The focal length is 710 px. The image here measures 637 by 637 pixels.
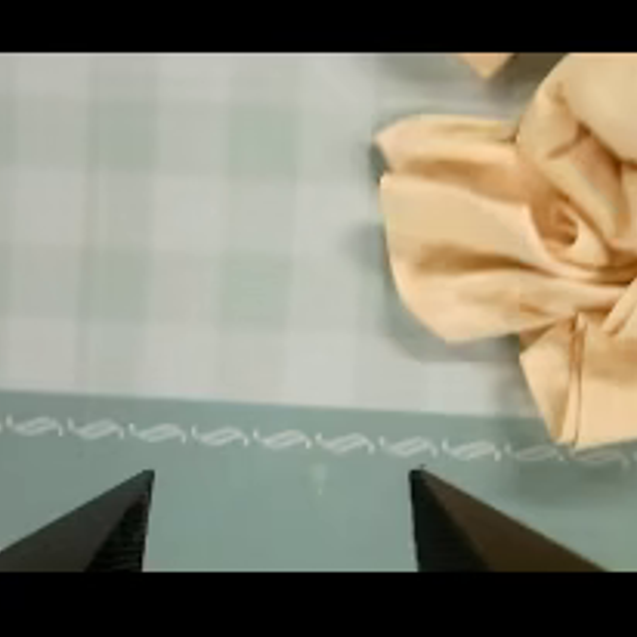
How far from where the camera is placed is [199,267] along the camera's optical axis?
39.6 cm

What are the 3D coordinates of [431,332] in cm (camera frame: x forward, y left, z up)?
(40.0, -6.3, -0.8)

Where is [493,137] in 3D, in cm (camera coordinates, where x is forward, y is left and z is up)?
(38.2, -9.1, 9.4)

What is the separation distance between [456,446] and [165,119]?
244mm

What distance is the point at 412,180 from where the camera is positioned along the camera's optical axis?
0.380m

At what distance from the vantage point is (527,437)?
1.313ft

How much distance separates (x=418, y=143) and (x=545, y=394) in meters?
0.147

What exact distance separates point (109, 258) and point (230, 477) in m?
0.141

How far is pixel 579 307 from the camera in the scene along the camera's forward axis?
0.373m

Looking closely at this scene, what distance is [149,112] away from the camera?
39.6cm

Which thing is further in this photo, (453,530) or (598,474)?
(598,474)

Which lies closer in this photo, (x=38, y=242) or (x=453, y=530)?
(x=453, y=530)

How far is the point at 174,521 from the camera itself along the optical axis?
38.9 centimetres

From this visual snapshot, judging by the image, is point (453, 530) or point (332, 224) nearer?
point (453, 530)

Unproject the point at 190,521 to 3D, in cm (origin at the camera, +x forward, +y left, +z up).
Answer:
(38.9, 7.2, -11.4)

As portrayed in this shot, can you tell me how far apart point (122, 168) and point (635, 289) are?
0.904 ft

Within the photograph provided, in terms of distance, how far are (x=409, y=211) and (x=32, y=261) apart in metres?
0.211

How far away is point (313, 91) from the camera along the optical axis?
1.306 feet

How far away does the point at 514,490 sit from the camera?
1.308 ft

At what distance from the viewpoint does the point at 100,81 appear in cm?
39.5

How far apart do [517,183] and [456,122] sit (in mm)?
49
